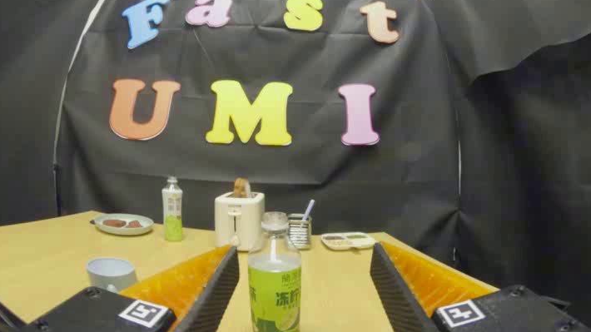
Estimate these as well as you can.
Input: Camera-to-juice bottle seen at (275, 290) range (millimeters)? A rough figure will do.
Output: 233 millimeters
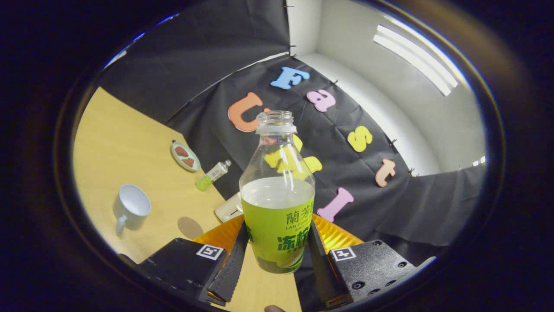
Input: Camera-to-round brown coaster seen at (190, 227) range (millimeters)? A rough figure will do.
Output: 328 millimeters
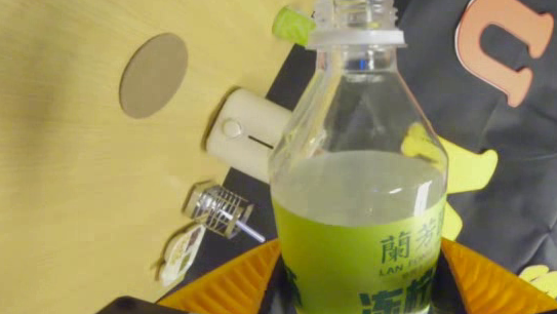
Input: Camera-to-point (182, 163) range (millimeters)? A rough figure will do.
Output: 626 millimeters
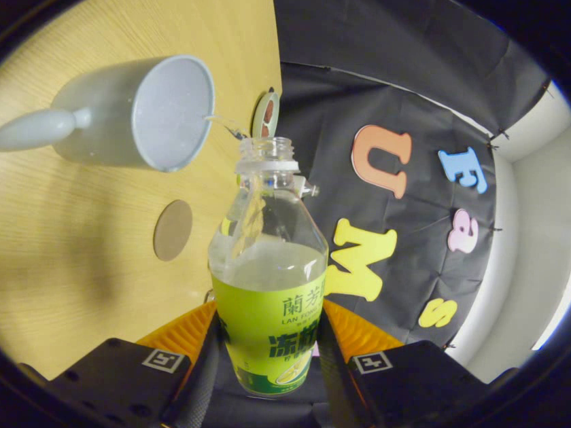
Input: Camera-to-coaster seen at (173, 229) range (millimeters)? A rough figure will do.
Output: 354 millimeters
